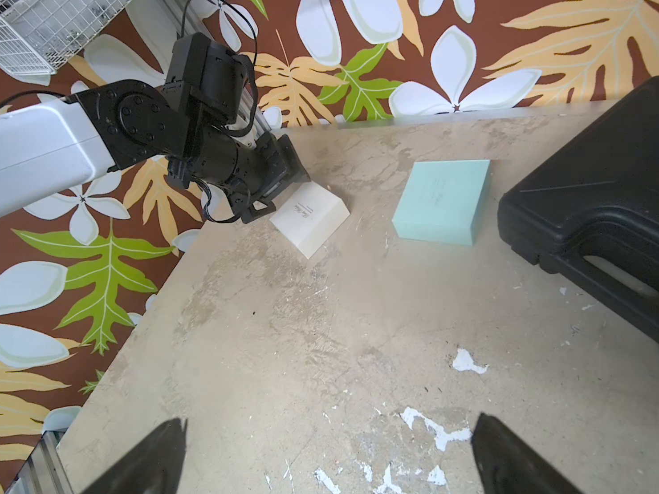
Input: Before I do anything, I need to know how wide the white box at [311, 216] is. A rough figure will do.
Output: about 9 cm
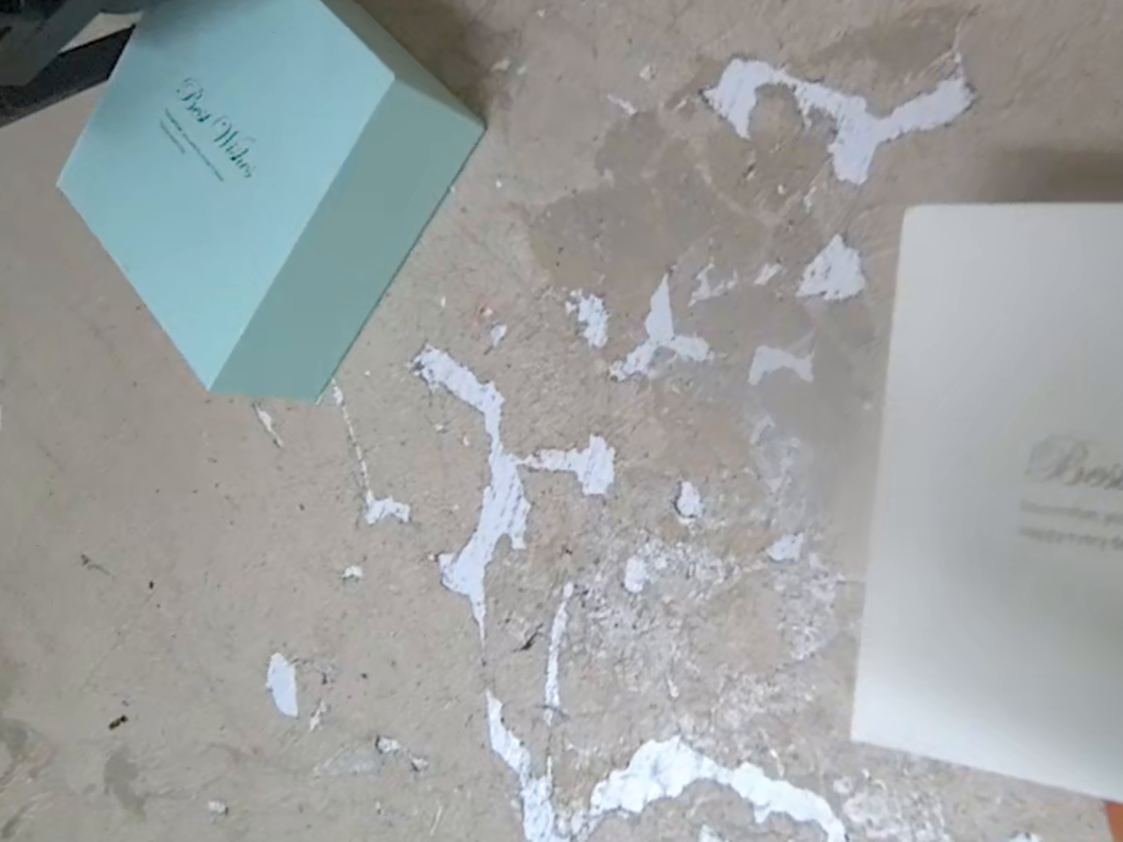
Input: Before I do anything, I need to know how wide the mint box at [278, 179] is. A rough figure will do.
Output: about 10 cm
